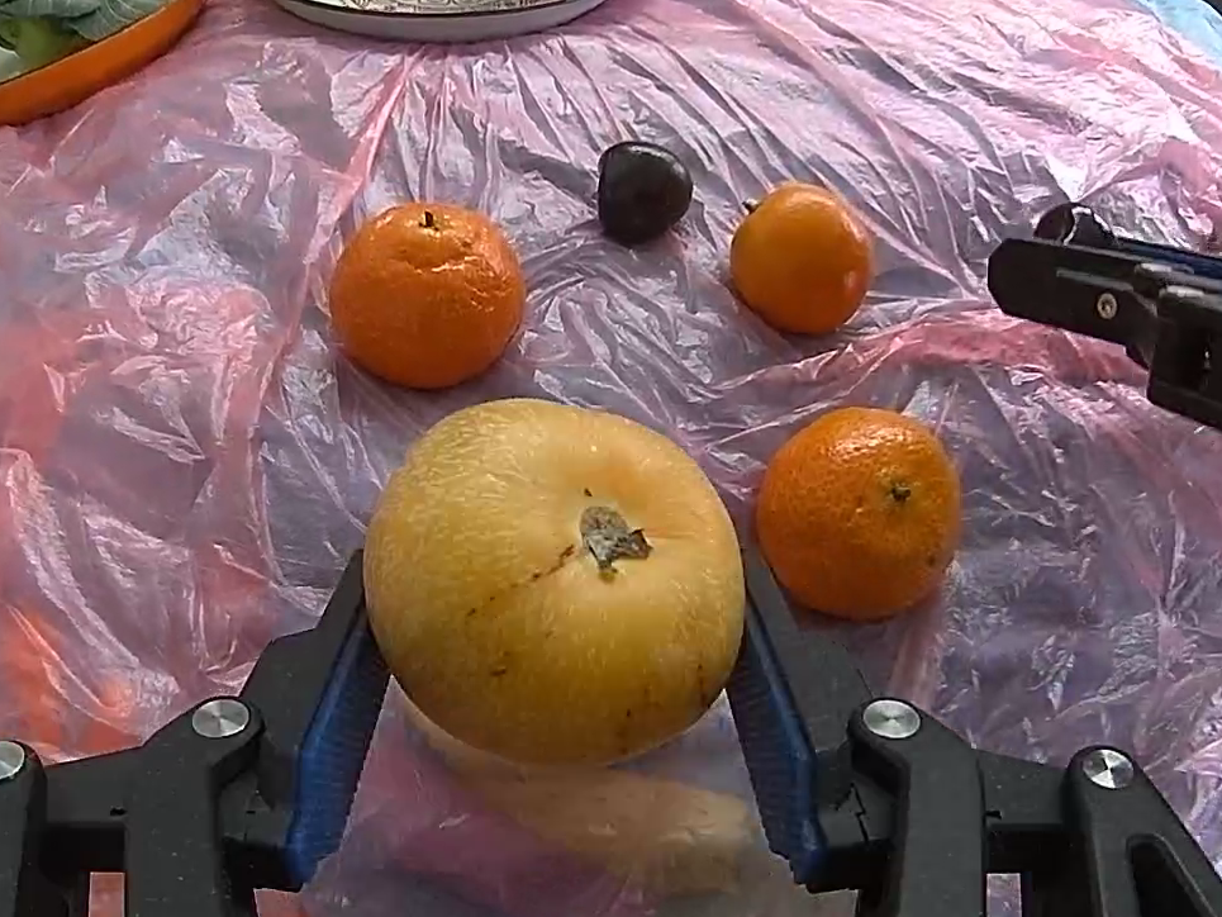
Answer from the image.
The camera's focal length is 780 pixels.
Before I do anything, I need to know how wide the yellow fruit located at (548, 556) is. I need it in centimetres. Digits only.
4.8
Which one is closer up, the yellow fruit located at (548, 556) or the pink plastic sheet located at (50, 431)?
yellow fruit
